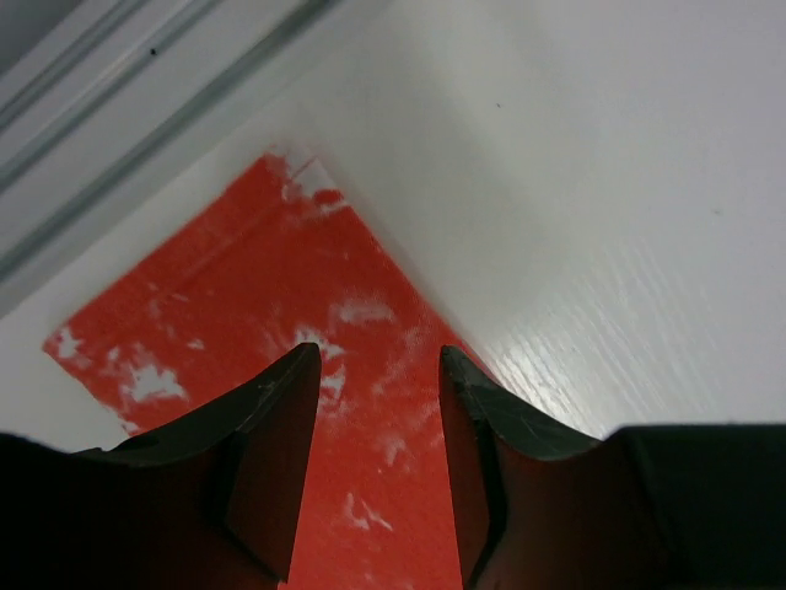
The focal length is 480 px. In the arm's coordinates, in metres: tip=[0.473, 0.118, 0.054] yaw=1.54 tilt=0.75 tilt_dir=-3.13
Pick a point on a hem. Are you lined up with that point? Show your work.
Hem: pixel (184, 261)
Spot straight below the gripper: (379, 321)
Gap right in the picture ~ -0.080 m
Gap up in the picture ~ 0.024 m
Picture right, in the arm's axes = (cos(yaw), sin(yaw)) = (cos(1.54), sin(1.54)) = (0.031, 1.000)
Picture up, in the arm's axes = (-sin(yaw), cos(yaw)) = (-1.000, 0.031)
Move = gap right * picture right + gap up * picture up = -0.080 * (0.031, 1.000) + 0.024 * (-1.000, 0.031) = (-0.026, -0.079) m
Goal = tip + move = (0.473, 0.118) + (-0.026, -0.079) = (0.447, 0.039) m
Length of the move = sqrt((-0.026)**2 + (-0.079)**2) = 0.083 m
Lined up (within 0.02 m)? 0.083 >= 0.02, so no
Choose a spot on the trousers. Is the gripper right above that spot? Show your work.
Trousers: pixel (232, 307)
Spot straight below the gripper: (379, 321)
Gap right in the picture ~ -0.060 m
Gap up in the picture ~ 0.004 m
Picture right, in the arm's axes = (cos(yaw), sin(yaw)) = (cos(1.54), sin(1.54)) = (0.031, 1.000)
Picture up, in the arm's axes = (-sin(yaw), cos(yaw)) = (-1.000, 0.031)
Move = gap right * picture right + gap up * picture up = -0.060 * (0.031, 1.000) + 0.004 * (-1.000, 0.031) = (-0.006, -0.060) m
Goal = tip + move = (0.473, 0.118) + (-0.006, -0.060) = (0.467, 0.058) m
Length of the move = sqrt((-0.006)**2 + (-0.060)**2) = 0.060 m
Lined up (within 0.02 m)? 0.060 >= 0.02, so no
